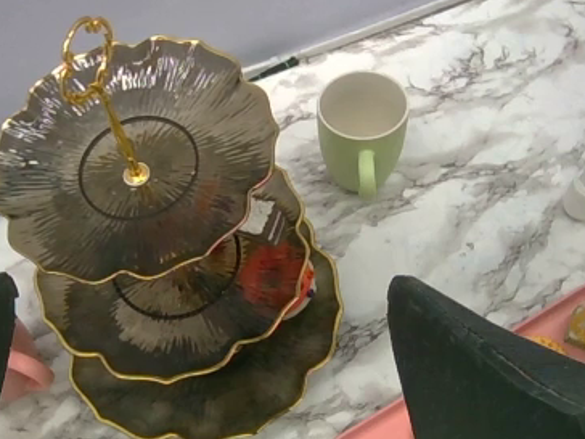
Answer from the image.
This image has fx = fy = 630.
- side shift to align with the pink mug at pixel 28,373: 148 millimetres to the left
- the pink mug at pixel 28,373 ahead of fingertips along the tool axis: 133 millimetres
